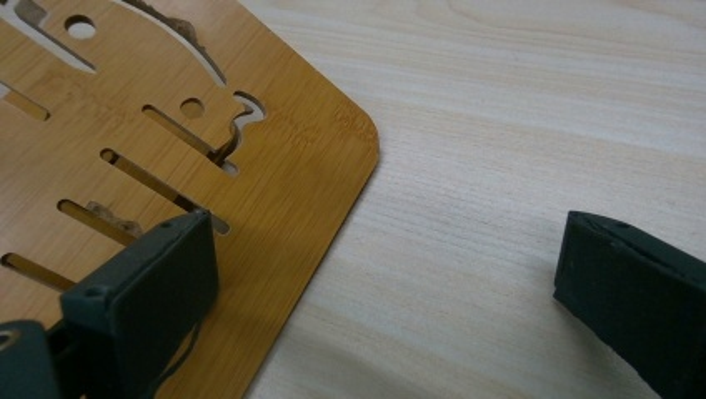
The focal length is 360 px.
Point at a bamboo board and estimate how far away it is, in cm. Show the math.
Position in the image: (84, 135)
Edges: (63, 275), (272, 33)
Apparent span = √((272 - 63)² + (275 - 33)²) = 320 px
True span ≈ 7.7 cm
Depth = focal length · true span / apparent span = 360 · 7.7 / 320 = 8.7 cm
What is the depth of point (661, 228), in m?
0.101
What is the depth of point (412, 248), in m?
0.112
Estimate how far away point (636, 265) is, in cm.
6.5
